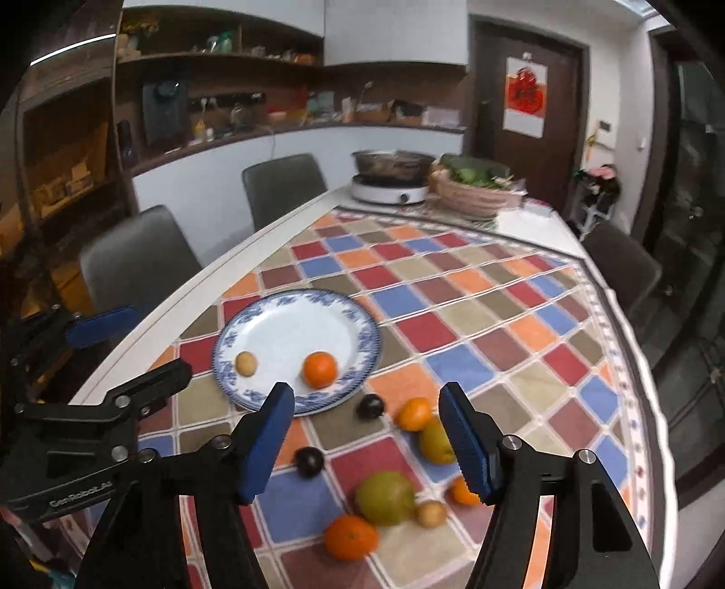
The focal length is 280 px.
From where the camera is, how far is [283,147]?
1.264 metres

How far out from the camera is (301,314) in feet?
1.298

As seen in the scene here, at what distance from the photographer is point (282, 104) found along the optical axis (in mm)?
1603

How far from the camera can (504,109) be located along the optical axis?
1.579 m

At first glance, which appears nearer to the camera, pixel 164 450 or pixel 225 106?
pixel 164 450

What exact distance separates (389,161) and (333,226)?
256 millimetres

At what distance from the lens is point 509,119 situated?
5.294 ft

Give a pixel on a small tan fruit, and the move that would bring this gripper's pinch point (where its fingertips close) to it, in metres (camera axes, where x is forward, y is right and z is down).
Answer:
[245, 364], offset (0.168, -0.141, 0.023)

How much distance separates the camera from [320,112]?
1851mm

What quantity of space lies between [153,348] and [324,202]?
0.654 m

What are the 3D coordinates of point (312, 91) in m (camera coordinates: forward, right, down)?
(1.788, -0.460, -1.864)

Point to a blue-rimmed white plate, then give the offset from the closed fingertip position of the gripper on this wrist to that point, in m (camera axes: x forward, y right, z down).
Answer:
(281,330), offset (0.241, -0.118, -0.012)

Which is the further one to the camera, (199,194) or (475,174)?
(199,194)

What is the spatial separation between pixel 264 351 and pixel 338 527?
0.772 ft

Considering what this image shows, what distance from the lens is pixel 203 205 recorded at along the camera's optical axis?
0.932 metres

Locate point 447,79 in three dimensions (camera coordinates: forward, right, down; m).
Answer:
(1.462, 0.590, -1.714)

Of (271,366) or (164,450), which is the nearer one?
(164,450)

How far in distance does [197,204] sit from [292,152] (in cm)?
69.1

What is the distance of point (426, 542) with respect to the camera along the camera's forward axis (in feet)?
0.564
